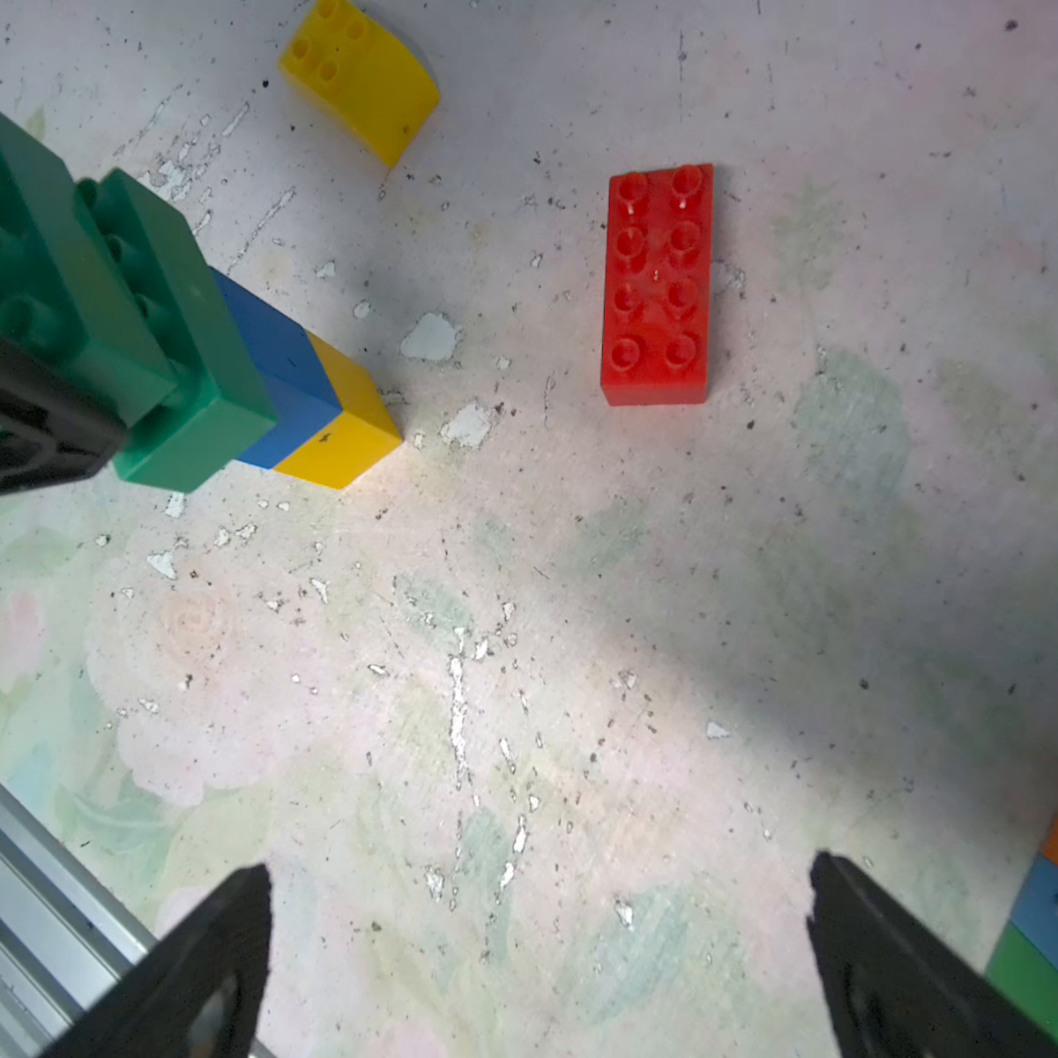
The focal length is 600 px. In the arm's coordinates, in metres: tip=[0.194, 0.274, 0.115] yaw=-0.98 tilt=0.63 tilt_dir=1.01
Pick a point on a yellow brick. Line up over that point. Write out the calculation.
Yellow brick: pixel (345, 416)
Spot straight below the gripper: (620, 747)
Gap right in the picture ≈ -0.079 m
Gap up in the picture ≈ 0.096 m
Picture right, in the arm's axes = (cos(yaw), sin(yaw)) = (cos(-0.98), sin(-0.98)) = (0.557, -0.830)
Picture up, in the arm's axes = (-sin(yaw), cos(yaw)) = (0.830, 0.557)
Move = gap right × picture right + gap up × picture up = -0.079 × (0.557, -0.830) + 0.096 × (0.830, 0.557) = (0.036, 0.119) m
Target = tip + move = (0.194, 0.274) + (0.036, 0.119) = (0.230, 0.393) m
Distance to move = √(0.036² + 0.119²) = 0.124 m
Lined up before moving (within 0.02 m)? 0.124 ≥ 0.02, so no
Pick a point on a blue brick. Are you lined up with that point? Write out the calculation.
Blue brick: pixel (276, 361)
Spot straight below the gripper: (620, 747)
Gap right in the picture ≈ -0.081 m
Gap up in the picture ≈ 0.102 m
Picture right, in the arm's axes = (cos(yaw), sin(yaw)) = (cos(-0.98), sin(-0.98)) = (0.557, -0.830)
Picture up, in the arm's axes = (-sin(yaw), cos(yaw)) = (0.830, 0.557)
Move = gap right × picture right + gap up × picture up = -0.081 × (0.557, -0.830) + 0.102 × (0.830, 0.557) = (0.040, 0.124) m
Target = tip + move = (0.194, 0.274) + (0.040, 0.124) = (0.234, 0.398) m
Distance to move = √(0.040² + 0.124²) = 0.130 m
Lined up (within 0.02 m)? 0.130 ≥ 0.02, so no
